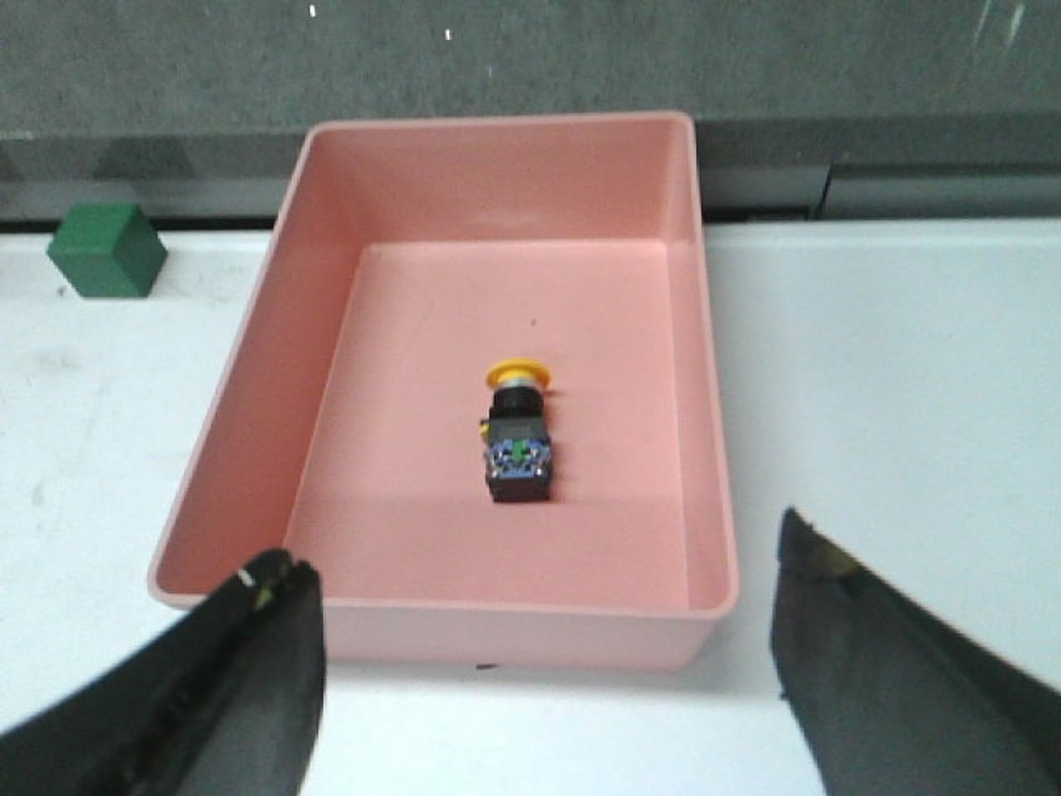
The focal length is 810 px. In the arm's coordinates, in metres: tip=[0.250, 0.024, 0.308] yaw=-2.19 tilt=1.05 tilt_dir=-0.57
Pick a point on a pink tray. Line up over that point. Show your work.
Pink tray: pixel (448, 630)
Spot straight below the gripper: below the picture
Error right in the picture: about -0.061 m
Error up in the picture: about 0.091 m
Picture right, in the arm's axes = (cos(yaw), sin(yaw)) = (cos(-2.19), sin(-2.19)) = (-0.580, -0.814)
Picture up, in the arm's axes = (-sin(yaw), cos(yaw)) = (0.814, -0.580)
Move = error right * picture right + error up * picture up = -0.061 * (-0.580, -0.814) + 0.091 * (0.814, -0.580) = (0.109, -0.003) m
Goal = tip + move = (0.250, 0.024) + (0.109, -0.003) = (0.359, 0.021) m
Length of the move = sqrt(0.109^2 + (-0.003)^2) = 0.109 m
Lined up already (within 0.02 m)? 0.109 >= 0.02, so no
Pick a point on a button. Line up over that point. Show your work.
Button: pixel (516, 433)
Spot straight below the gripper: below the picture
Error right in the picture: about -0.035 m
Error up in the picture: about 0.211 m
Picture right, in the arm's axes = (cos(yaw), sin(yaw)) = (cos(-2.19), sin(-2.19)) = (-0.580, -0.814)
Picture up, in the arm's axes = (-sin(yaw), cos(yaw)) = (0.814, -0.580)
Move = error right * picture right + error up * picture up = -0.035 * (-0.580, -0.814) + 0.211 * (0.814, -0.580) = (0.192, -0.094) m
Goal = tip + move = (0.250, 0.024) + (0.192, -0.094) = (0.442, -0.070) m
Length of the move = sqrt(0.192^2 + (-0.094)^2) = 0.214 m
Lined up already (within 0.02 m)? 0.214 >= 0.02, so no
